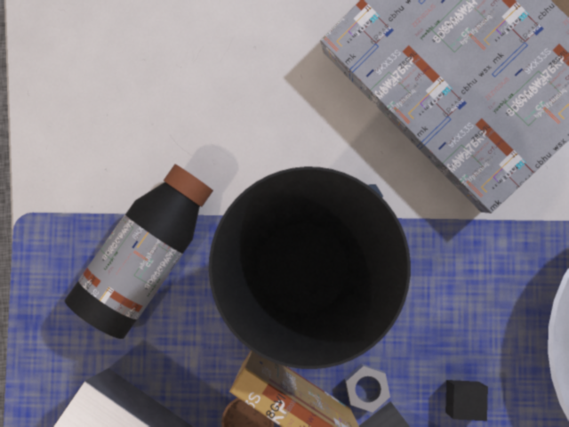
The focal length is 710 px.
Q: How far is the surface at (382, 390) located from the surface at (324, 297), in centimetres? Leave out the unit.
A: 6.9
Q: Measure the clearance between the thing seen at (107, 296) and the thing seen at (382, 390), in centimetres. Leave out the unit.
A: 13.2
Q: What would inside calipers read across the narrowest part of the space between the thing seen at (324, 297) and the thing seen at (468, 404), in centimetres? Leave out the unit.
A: 8.6
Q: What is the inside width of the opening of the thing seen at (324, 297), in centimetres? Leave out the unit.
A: 9.1
